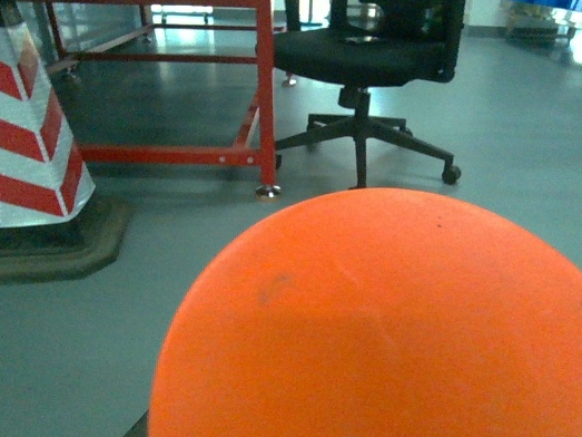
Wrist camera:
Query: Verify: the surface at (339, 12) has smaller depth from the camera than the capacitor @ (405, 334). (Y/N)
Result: N
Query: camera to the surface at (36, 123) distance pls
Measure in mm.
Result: Depth: 975 millimeters.
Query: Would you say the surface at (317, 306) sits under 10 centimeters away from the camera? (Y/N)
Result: Y
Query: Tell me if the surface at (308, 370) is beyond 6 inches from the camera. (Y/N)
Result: N
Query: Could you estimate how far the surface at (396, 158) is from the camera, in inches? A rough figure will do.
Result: 65 inches or so.
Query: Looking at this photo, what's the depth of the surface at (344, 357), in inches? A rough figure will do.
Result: Maybe 3 inches.
